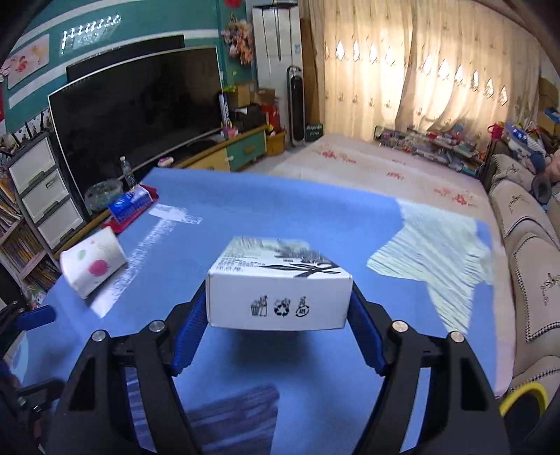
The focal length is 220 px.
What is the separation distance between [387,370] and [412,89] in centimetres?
271.8

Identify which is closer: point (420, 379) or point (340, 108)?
point (420, 379)

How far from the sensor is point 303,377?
13.9 cm

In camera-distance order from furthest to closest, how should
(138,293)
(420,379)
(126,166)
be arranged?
(126,166), (138,293), (420,379)

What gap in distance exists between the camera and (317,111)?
2350 mm

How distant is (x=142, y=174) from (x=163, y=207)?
4.181 feet

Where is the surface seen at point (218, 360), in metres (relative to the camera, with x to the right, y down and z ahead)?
(-0.049, 0.110, 0.151)

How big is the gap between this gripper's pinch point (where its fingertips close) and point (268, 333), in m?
0.067

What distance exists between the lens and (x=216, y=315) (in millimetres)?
92

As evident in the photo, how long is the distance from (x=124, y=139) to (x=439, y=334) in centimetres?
176.3

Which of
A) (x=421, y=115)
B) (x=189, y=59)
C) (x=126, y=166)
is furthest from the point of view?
(x=421, y=115)

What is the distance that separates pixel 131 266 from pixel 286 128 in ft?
7.646

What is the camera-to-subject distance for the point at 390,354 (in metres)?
0.061

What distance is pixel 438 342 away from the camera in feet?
0.198

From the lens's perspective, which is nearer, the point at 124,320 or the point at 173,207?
the point at 124,320

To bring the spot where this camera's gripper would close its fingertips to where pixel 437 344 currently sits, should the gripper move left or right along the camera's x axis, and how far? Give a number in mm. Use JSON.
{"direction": "right", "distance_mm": 64}

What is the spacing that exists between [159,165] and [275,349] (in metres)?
1.547

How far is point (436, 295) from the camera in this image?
0.172m

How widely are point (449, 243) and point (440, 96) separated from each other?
2.506 m

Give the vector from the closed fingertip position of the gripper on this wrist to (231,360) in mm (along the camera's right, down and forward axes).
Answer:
(-40, 72, 23)

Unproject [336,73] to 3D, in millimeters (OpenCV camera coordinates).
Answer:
(700, -1862, 2011)

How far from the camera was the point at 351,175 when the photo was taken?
145.7 centimetres

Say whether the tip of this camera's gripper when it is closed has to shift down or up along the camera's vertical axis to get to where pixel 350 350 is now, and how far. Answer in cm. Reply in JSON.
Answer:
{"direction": "down", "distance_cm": 6.4}

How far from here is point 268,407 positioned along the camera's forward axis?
0.121 m

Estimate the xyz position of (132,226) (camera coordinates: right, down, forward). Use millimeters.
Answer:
(-238, -4, 296)

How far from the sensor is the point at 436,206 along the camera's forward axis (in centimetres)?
111.9
